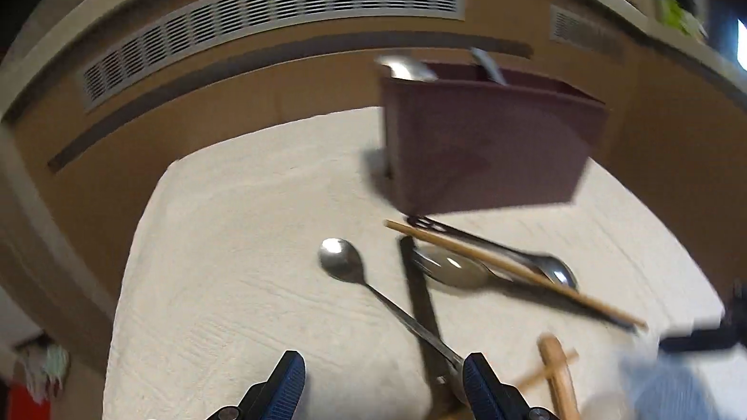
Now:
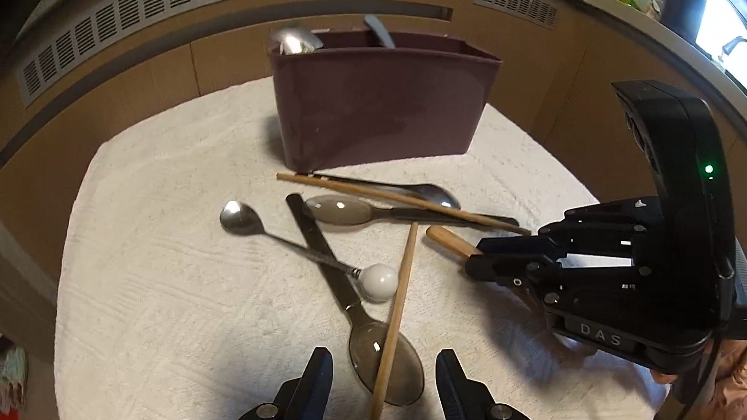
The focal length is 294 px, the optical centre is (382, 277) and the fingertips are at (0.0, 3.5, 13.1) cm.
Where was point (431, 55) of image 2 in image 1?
[545, 95]
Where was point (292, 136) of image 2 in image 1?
[407, 171]
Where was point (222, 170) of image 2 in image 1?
[321, 204]
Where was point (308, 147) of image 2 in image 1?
[423, 185]
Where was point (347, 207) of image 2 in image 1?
[461, 267]
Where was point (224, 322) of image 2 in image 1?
[337, 384]
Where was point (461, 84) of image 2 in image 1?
[571, 129]
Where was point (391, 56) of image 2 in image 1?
[506, 93]
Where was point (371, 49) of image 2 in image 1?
[485, 84]
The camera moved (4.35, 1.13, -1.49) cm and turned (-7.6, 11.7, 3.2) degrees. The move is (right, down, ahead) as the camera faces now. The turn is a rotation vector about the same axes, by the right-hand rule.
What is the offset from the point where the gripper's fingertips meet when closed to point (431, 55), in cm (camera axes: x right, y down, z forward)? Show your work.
Match in image 1: (545, 95)
Lens distortion: too large to triangulate
Depth by eye: about 16.8 cm
Right of the camera: about 3.7 cm
Down from the camera: about -16.3 cm
From the fingertips = (right, down, depth) - fingertips = (3.7, -16.3, 16.8) - (0.0, 3.5, 13.1) = (3.7, -19.8, 3.7) cm
Between the fingers? no
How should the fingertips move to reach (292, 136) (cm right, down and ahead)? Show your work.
Match in image 1: (407, 171)
Lens distortion: too large to triangulate
Depth by eye: about 19.9 cm
Right of the camera: about -6.8 cm
Down from the camera: about -10.8 cm
From the fingertips = (right, down, depth) - fingertips = (-6.8, -10.8, 19.9) - (0.0, 3.5, 13.1) = (-6.8, -14.3, 6.8) cm
Between the fingers? no
